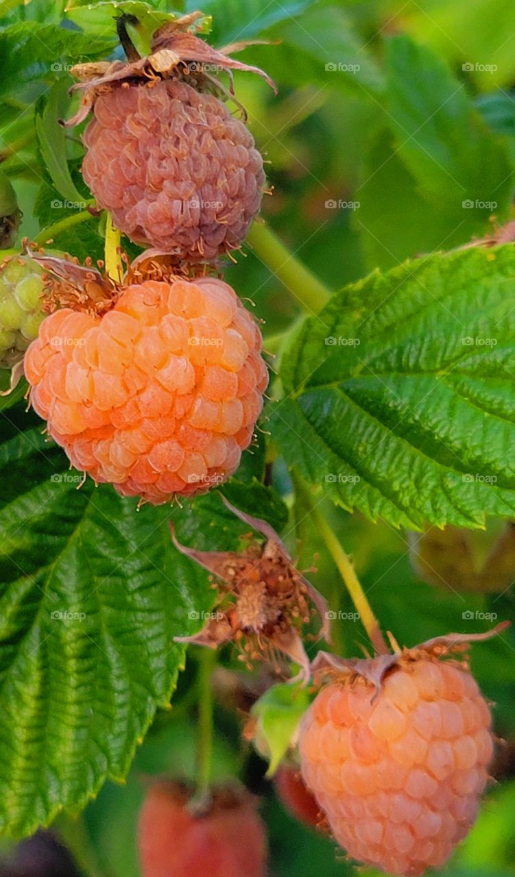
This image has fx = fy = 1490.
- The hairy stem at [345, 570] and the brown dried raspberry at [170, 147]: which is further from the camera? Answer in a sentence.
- The hairy stem is the farther one.
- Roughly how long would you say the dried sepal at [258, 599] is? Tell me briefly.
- 0.020 m or so.
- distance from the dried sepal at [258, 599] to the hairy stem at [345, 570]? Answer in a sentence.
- I'd say 0.011 m.
